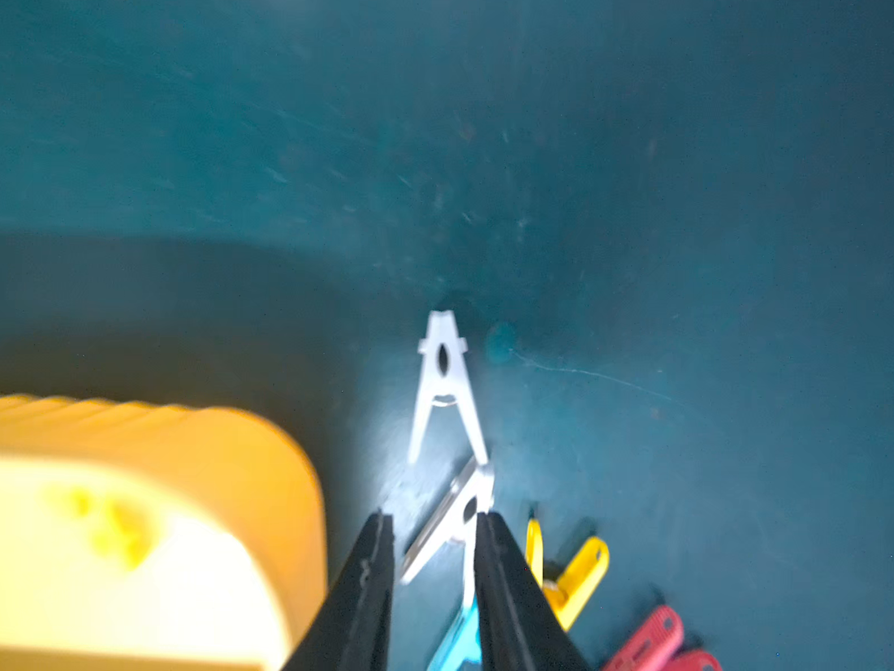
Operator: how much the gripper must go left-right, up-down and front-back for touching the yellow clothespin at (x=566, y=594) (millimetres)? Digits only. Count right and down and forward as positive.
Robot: 56, 71, 32
